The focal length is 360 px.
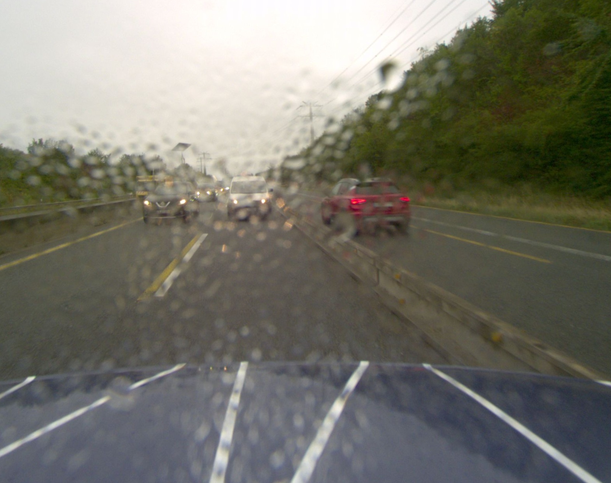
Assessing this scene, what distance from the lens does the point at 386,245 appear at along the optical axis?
24.3 feet

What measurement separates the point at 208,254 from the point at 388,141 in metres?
32.9

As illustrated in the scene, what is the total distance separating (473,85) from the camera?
29411 mm

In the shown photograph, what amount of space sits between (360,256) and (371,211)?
2601 millimetres

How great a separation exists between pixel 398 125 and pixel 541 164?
20502mm

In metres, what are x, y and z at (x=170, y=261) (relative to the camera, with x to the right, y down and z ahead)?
(-2.98, 0.44, 7.49)

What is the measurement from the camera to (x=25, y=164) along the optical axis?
1849 inches

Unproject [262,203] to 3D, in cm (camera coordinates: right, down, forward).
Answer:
(-190, -163, 1485)

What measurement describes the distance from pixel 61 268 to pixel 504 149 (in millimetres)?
19749

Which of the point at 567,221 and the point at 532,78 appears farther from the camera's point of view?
the point at 532,78

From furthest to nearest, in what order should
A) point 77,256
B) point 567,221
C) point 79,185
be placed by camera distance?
point 79,185, point 567,221, point 77,256

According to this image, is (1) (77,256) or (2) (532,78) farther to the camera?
(2) (532,78)

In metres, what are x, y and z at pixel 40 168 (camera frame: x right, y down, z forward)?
(-41.98, -11.09, 48.97)

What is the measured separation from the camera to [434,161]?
24.9 m

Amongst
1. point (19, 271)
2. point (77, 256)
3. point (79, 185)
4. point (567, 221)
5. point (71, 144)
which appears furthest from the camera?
point (71, 144)

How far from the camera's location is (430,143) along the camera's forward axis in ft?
85.2

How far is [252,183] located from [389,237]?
31.6 feet

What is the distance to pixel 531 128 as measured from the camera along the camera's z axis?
15.7 meters

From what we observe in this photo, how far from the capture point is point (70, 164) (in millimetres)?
58723

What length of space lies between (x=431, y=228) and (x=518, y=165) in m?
13.3

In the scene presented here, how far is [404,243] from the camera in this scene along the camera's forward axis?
715 centimetres

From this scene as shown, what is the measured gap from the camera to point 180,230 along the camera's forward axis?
1234 centimetres

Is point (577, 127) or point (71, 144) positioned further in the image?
point (71, 144)
